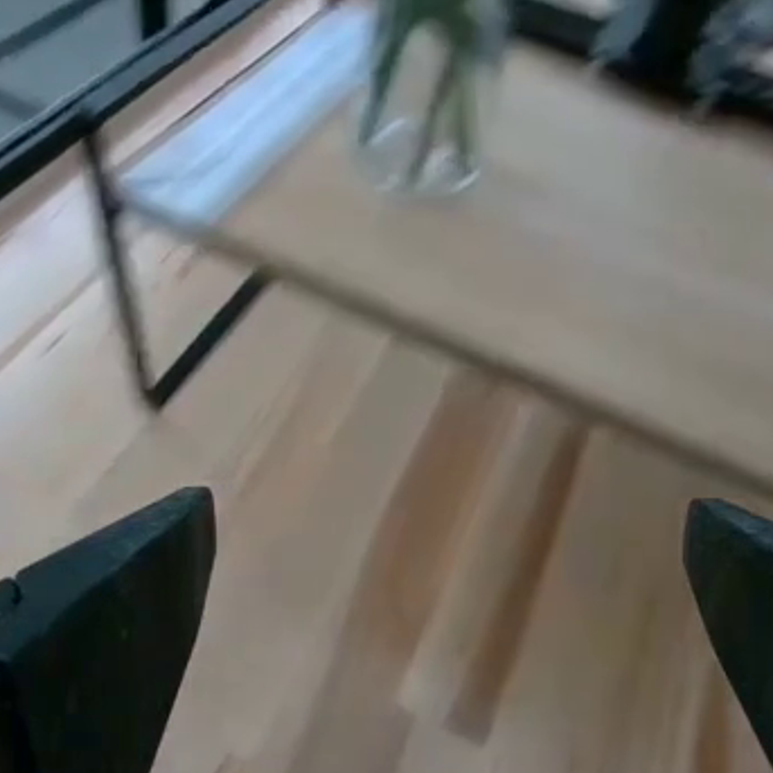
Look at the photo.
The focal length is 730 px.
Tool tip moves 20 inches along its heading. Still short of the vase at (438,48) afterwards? nope
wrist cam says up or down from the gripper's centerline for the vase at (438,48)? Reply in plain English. Needs to go up.
